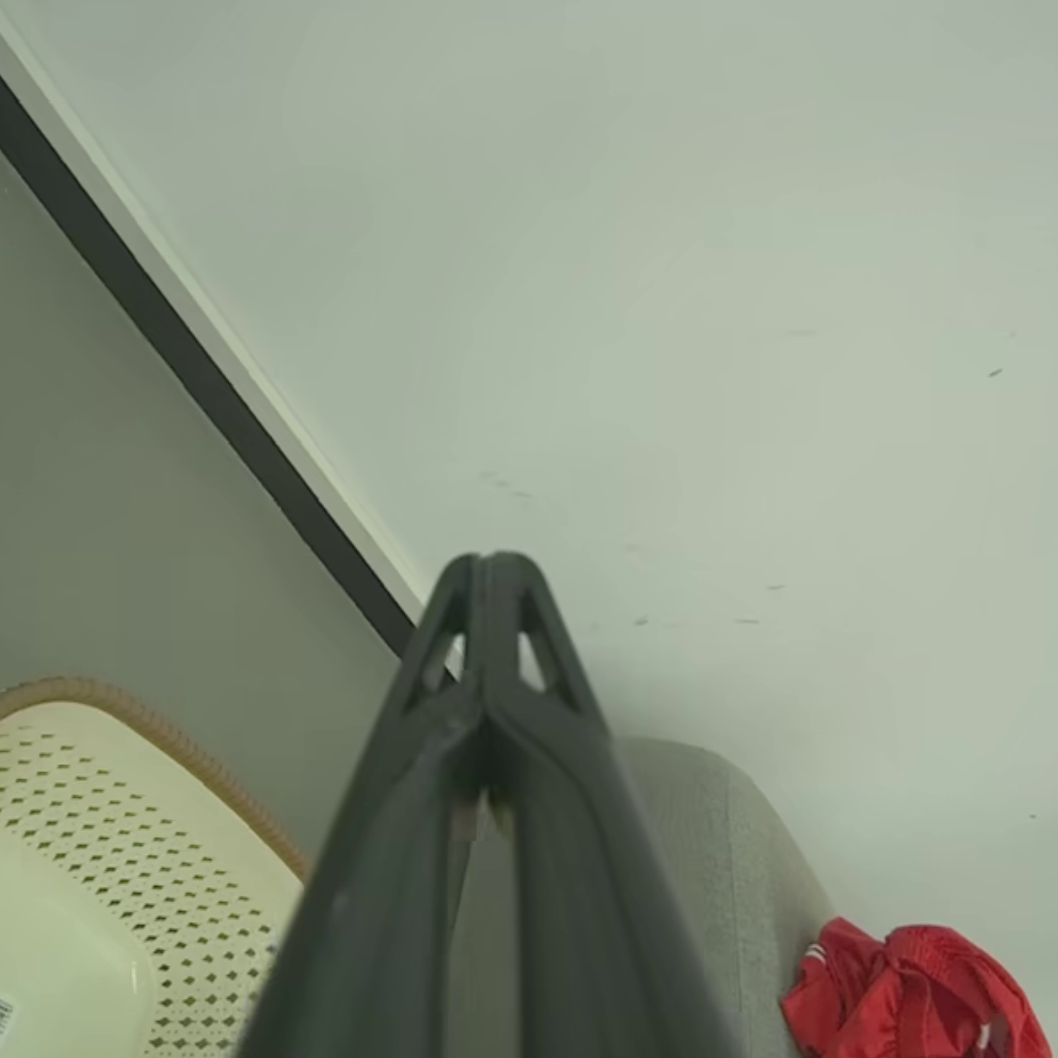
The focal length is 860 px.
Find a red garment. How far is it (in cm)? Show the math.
Pixel: (907, 1009)
Opposite edges: (793, 1036), (1042, 1036)
Span in the image = 1042 - 793 = 249 px
Actual span ~ 17.1 cm
Distance = focal length * actual span / span in the image = 860 * 17.1 / 249 = 59.1 cm
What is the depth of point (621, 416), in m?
0.664
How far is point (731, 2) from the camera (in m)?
0.491
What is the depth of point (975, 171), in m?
0.528
